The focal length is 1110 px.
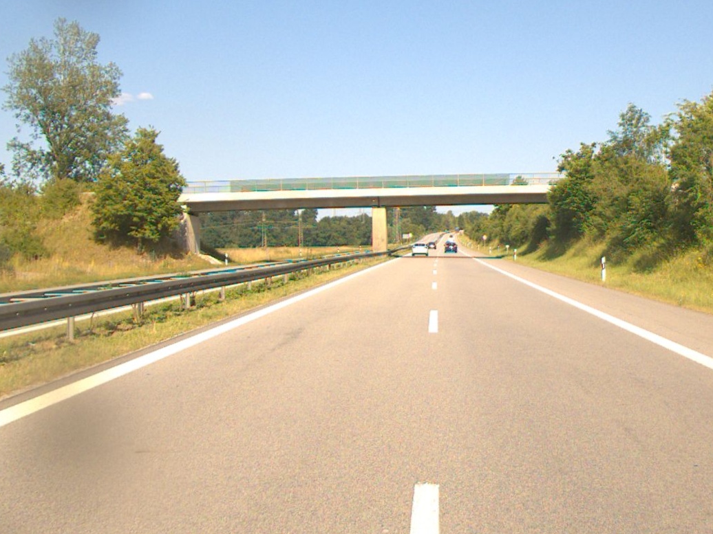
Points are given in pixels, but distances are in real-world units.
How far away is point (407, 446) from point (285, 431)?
1.19 meters

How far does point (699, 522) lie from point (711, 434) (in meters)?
2.92

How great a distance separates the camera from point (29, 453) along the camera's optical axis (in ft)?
27.1

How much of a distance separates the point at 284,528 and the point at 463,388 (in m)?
5.77

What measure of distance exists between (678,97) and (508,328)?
3445 cm

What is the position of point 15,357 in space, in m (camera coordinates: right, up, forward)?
(-4.21, -1.07, 14.41)

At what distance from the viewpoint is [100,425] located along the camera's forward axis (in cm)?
949

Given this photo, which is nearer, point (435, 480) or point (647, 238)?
point (435, 480)

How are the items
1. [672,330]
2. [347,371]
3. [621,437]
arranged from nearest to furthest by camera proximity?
[621,437], [347,371], [672,330]

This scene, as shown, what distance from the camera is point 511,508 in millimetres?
6361

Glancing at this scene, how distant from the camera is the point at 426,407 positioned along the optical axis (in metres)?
10.1

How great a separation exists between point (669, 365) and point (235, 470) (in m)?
7.55

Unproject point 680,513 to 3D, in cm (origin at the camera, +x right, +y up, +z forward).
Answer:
(183, -133, 616)

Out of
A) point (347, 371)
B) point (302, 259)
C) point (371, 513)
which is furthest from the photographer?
point (302, 259)

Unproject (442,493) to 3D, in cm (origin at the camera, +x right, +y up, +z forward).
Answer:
(52, -130, 673)

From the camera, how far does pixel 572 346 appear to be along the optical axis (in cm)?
1594

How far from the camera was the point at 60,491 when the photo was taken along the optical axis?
702cm

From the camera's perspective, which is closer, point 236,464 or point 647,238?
point 236,464

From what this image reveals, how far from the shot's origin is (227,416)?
9.95 meters

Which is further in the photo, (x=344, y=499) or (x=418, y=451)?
(x=418, y=451)

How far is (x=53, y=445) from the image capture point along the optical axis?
856 centimetres

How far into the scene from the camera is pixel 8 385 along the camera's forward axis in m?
12.0

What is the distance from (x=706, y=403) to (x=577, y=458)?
313cm
